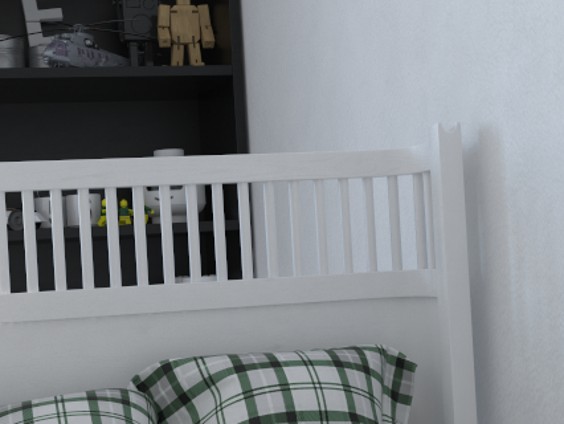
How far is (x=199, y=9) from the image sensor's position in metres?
2.42

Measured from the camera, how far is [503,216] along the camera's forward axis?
1.27 m

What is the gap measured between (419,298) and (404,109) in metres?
0.28

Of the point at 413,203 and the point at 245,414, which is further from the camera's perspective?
the point at 413,203

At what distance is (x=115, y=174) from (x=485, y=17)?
0.44m

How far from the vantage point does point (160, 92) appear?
2466mm

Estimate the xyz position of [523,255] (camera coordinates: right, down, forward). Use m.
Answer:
(0.25, 0.05, 1.23)

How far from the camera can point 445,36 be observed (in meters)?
1.40

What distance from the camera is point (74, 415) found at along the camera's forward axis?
3.79 ft

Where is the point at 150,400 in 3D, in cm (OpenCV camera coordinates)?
(-14, 20, 125)

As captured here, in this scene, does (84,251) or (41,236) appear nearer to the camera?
(84,251)

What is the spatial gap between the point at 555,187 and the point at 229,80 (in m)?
1.24

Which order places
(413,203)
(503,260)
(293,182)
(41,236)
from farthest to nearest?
(41,236)
(413,203)
(293,182)
(503,260)

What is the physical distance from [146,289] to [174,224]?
3.04 feet

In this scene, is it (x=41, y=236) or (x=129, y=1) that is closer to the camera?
(x=41, y=236)

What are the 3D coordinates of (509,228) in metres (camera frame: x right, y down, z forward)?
(0.24, 0.02, 1.26)

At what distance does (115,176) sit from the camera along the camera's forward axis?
4.34 feet

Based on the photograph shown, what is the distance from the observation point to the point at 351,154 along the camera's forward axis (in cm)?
140

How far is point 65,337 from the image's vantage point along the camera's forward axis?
1300 millimetres

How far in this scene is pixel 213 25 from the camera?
2435mm

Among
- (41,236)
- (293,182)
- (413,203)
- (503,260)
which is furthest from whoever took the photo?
(41,236)

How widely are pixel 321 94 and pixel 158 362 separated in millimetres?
720

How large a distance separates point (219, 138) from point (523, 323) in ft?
4.22
